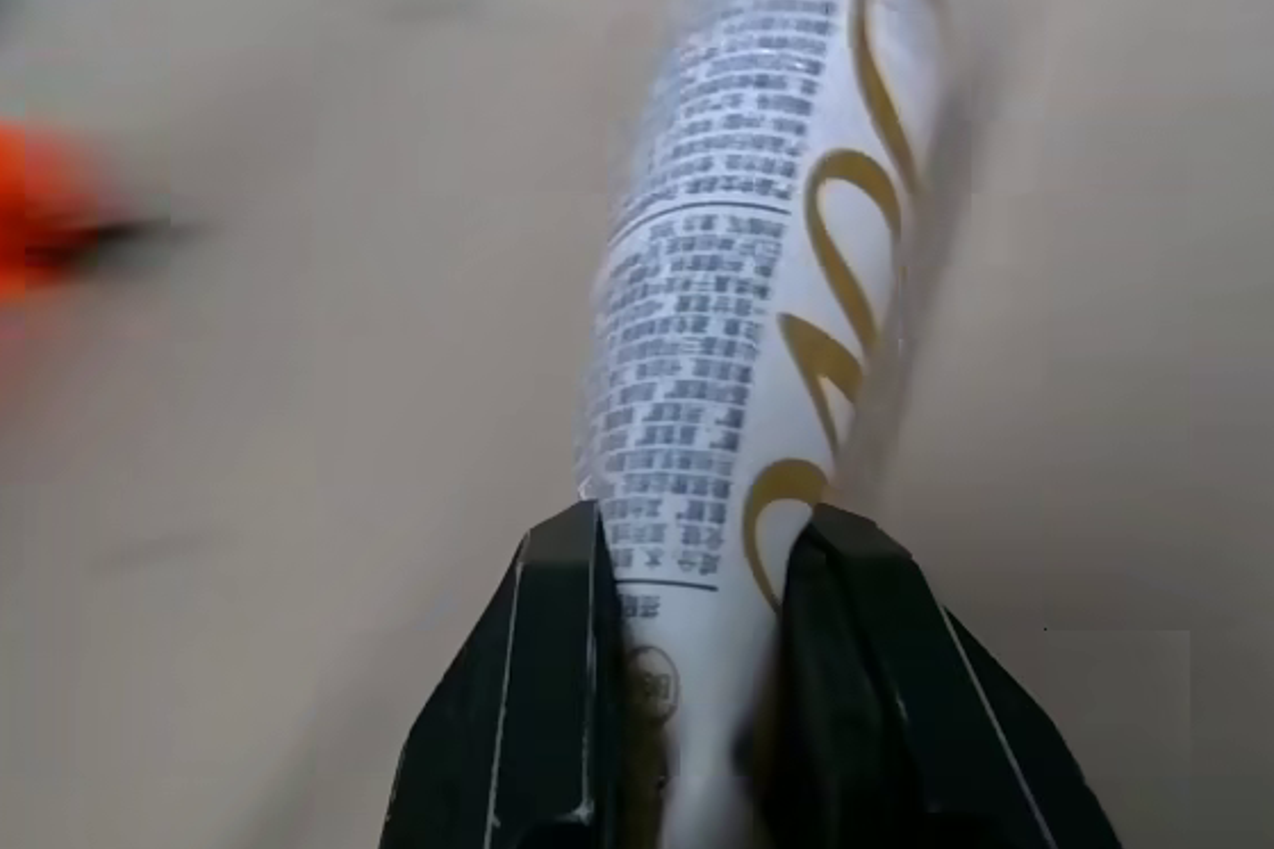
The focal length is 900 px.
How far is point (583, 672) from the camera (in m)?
0.063
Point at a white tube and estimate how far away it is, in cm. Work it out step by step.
Position in the image: (747, 283)
Edges: (586, 412), (835, 454)
Apparent span = √((835 - 586)² + (454 - 412)²) = 253 px
Real span ≈ 2.4 cm
Distance = focal length · real span / apparent span = 900 · 2.4 / 253 = 8.5 cm
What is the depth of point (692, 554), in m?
0.074
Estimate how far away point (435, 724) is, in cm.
6.3
